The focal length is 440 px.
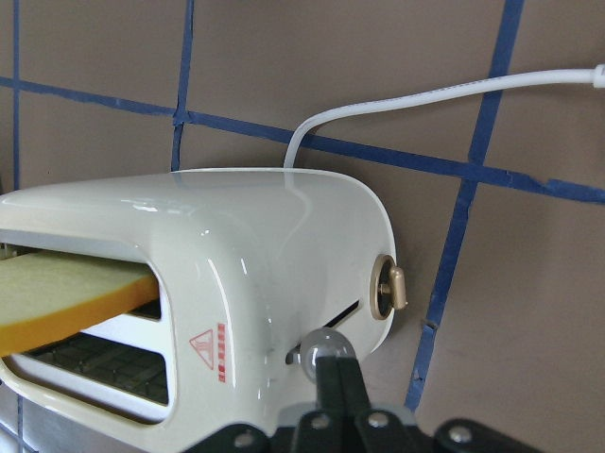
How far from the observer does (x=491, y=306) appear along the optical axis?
27.3 cm

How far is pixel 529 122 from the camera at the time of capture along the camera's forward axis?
0.812 ft

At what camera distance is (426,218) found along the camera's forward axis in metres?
0.284

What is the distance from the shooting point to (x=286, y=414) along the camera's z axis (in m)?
0.166

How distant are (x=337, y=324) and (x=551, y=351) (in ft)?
0.462

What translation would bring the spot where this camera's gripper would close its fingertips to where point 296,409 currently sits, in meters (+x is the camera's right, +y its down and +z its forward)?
(-0.015, 0.014, 0.013)

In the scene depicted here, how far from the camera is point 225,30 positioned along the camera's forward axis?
1.093ft

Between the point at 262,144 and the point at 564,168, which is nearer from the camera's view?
the point at 564,168

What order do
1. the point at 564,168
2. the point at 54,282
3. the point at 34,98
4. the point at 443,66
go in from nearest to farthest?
the point at 54,282 < the point at 564,168 < the point at 443,66 < the point at 34,98

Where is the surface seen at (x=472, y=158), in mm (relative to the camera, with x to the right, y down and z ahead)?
(102, -42, 265)

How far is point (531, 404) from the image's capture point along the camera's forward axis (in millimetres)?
270

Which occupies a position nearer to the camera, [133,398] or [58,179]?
[133,398]

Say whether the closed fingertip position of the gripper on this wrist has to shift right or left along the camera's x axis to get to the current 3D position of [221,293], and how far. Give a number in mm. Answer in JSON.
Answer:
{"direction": "left", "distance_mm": 43}

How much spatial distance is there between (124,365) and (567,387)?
254 mm

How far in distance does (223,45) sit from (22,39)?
262 millimetres

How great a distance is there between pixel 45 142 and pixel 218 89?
0.233 meters

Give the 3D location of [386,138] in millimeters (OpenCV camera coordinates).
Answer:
(54, -59, 288)

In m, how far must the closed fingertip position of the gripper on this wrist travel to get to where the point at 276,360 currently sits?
0.025

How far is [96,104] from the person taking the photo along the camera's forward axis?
1.351 feet

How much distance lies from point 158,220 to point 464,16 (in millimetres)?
209

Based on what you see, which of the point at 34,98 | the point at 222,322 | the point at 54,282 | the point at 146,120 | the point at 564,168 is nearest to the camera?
the point at 222,322

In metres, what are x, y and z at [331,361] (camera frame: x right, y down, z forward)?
(0.010, 0.047, 0.154)

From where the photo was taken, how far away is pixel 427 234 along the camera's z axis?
11.22 inches

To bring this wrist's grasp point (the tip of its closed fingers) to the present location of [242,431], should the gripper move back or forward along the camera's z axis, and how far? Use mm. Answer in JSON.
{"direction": "back", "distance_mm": 54}

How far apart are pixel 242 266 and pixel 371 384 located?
19.9cm

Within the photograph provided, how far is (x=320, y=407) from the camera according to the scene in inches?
4.87

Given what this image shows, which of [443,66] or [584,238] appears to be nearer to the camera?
[584,238]
